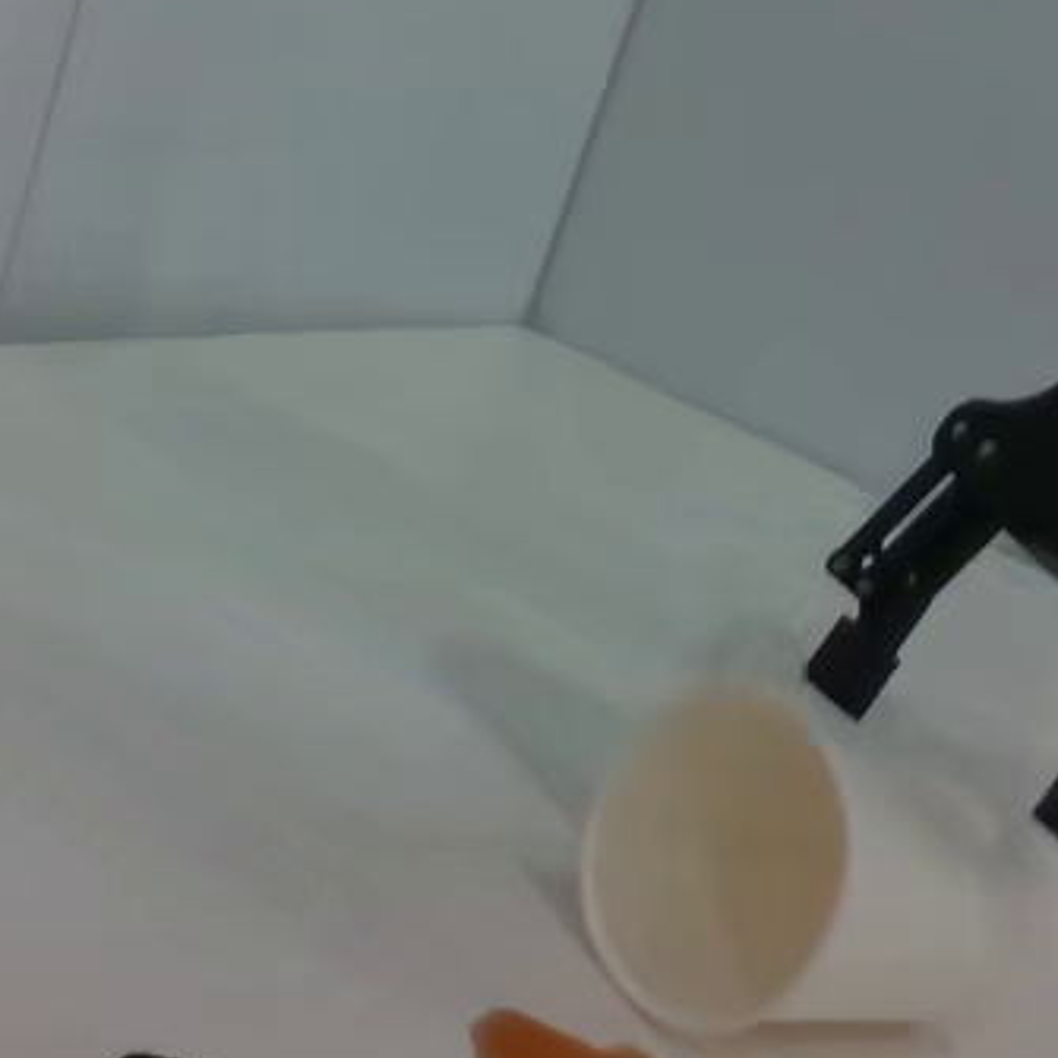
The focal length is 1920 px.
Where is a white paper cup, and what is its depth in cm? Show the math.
Location: (772, 876)
Opposite edges: (581, 876), (971, 847)
Size in the image = sqrt((971 - 581)**2 + (876 - 847)**2) = 391 px
Physical size ~ 8.5 cm
Depth = focal length * physical size / size in the image = 1920 * 8.5 / 391 = 41.7 cm
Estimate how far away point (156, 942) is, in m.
0.362
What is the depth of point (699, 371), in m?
0.971
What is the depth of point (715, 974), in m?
0.406
